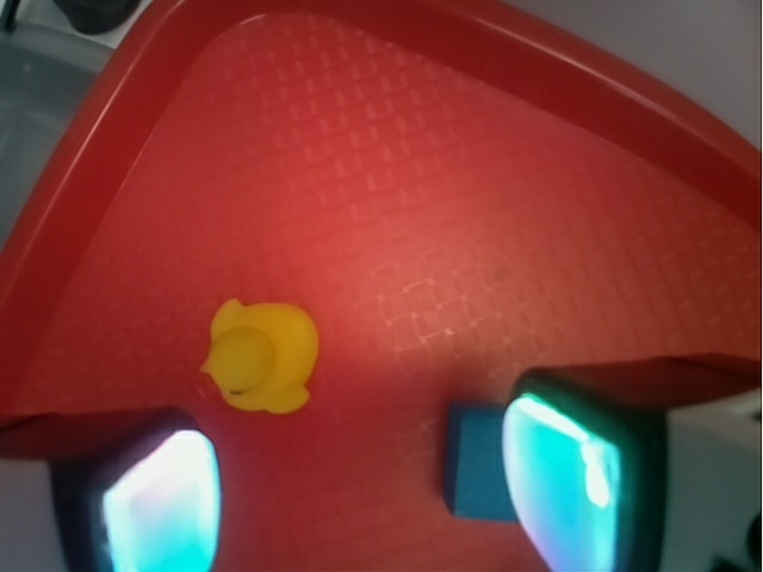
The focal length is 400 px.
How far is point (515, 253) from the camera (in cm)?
12.7
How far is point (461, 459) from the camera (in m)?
0.107
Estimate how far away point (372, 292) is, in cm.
12.6
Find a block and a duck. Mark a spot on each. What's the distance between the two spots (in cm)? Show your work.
Block: pixel (476, 478), depth ≈ 10.6 cm
Duck: pixel (264, 355), depth ≈ 10.6 cm
Offset across the image ≈ 6.7 cm
Depth offset = 10.6 − 10.6 = 0.0 cm
Straight-line distance = √(offset across the image² + depth offset²) = √(6.7² + 0.0²) = 6.7 cm
